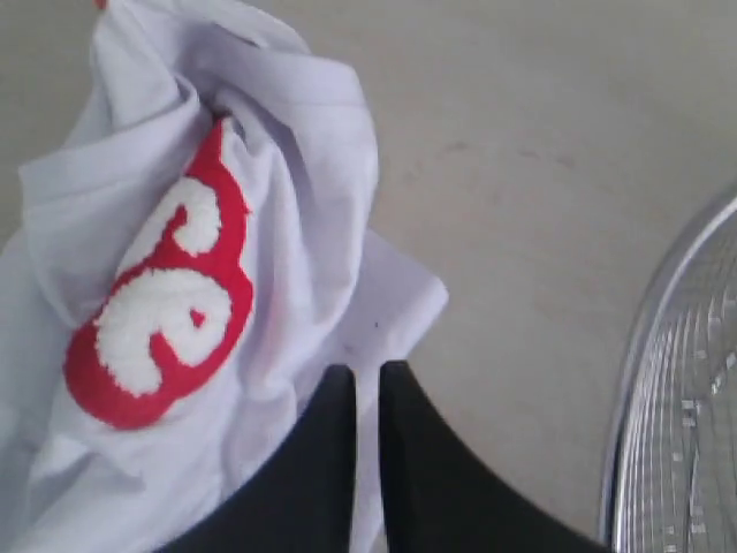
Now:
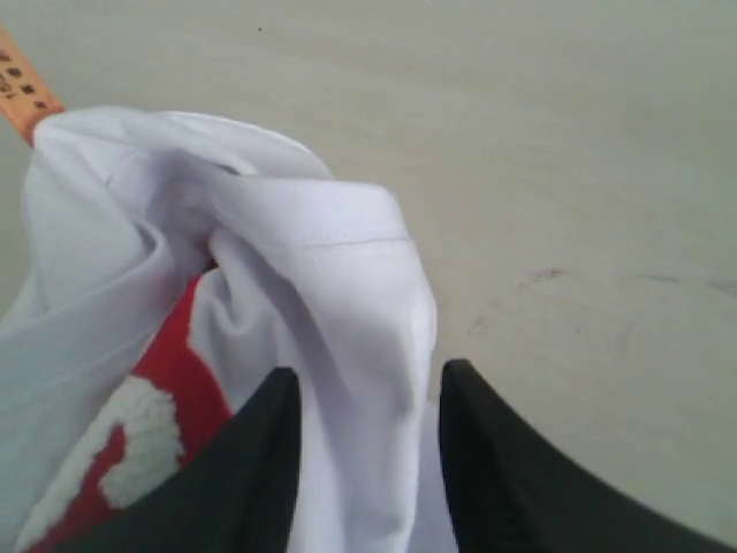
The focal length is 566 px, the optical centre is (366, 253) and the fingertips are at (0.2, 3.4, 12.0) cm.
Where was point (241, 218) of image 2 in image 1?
[253, 79]
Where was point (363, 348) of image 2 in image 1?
[333, 178]
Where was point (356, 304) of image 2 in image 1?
[331, 146]
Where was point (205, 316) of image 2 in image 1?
[230, 144]
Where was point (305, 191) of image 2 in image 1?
[303, 64]
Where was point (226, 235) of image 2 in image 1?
[234, 92]
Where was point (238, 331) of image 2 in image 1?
[252, 157]
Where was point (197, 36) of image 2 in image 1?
out of view
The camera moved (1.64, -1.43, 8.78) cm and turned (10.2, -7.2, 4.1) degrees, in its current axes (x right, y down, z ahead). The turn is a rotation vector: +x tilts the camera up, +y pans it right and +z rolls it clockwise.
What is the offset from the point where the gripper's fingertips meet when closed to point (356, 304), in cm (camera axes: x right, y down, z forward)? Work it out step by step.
In image 1: (331, 146)
Lens distortion: small
With the camera's turn undone = (331, 146) rotated by (-10.2, 7.2, -4.1) degrees = (398, 248)
Disparity in y = 248 − 304 = -56 px
Pixels from centre = 248 − 253 = -5 px
Depth = (focal length × move down − pixels from centre × move ahead) ÷ disparity = (566 × (-1.43) − (-5) × 8.78) ÷ (-56) = (-809.38 − (-43.9)) ÷ (-56) = -765.48 ÷ (-56) = 13.7 cm
Right of the camera = (x − centre x) × depth ÷ focal length = (356 − 366) × 13.7 ÷ 566 = -0.2 cm
Down from the camera = (y − centre y) × depth ÷ focal length = (304 − 253) × 13.7 ÷ 566 = 1.2 cm
From the fingertips = (right, down, depth) − fingertips = (-0.2, 1.2, 13.7) − (0.2, 3.4, 12.0) = (-0.4, -2.2, 1.7) cm
Would closing now pinch that exact spot? no
